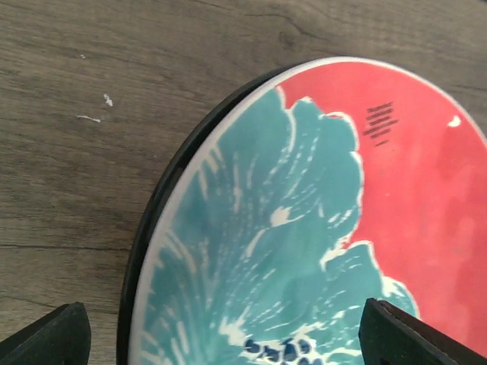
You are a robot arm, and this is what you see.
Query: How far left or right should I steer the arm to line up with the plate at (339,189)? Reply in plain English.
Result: The TCP must translate sideways to align with the plate at (339,189), by 50 mm to the right.
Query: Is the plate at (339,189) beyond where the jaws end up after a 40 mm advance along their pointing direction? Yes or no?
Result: Yes
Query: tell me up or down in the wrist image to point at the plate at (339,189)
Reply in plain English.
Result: To be aimed dead at the plate at (339,189), I should move in my camera view up.
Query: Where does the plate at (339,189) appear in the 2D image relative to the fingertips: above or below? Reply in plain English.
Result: The plate at (339,189) appears above the fingertips in the 2D image.
